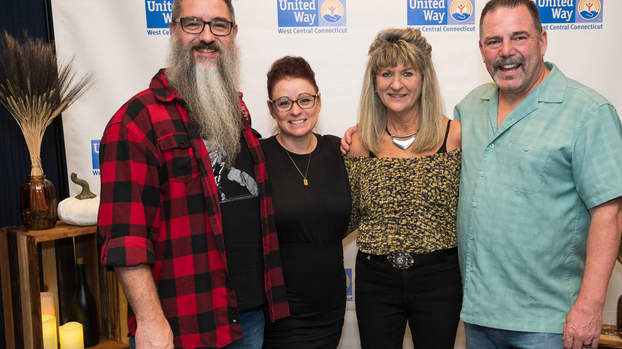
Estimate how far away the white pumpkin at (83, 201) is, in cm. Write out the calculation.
Edges: (74, 172), (74, 225)
Physical size ≈ 21.3 cm
Size in pixels = 225 - 172 = 53 px
Focal length ≈ 530 px
Distance = focal length · physical size / size in pixels = 530 · 21.3 / 53 = 213.0 cm
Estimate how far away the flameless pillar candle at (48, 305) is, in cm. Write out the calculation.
Edges: (47, 291), (48, 315)
Physical size ≈ 9.6 cm
Size in pixels = √((48 - 47)² + (315 - 291)²) = 24 px
Distance = focal length · physical size / size in pixels = 530 · 9.6 / 24 = 212.0 cm
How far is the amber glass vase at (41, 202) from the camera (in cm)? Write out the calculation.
Edges: (38, 175), (38, 229)
Physical size ≈ 21.6 cm
Size in pixels = 229 - 175 = 54 px
Distance = focal length · physical size / size in pixels = 530 · 21.6 / 54 = 212.0 cm
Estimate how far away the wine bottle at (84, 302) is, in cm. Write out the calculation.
Edges: (77, 258), (89, 347)
Physical size ≈ 38.8 cm
Size in pixels = √((89 - 77)² + (347 - 258)²) = 90 px
Distance = focal length · physical size / size in pixels = 530 · 38.8 / 90 = 228.5 cm
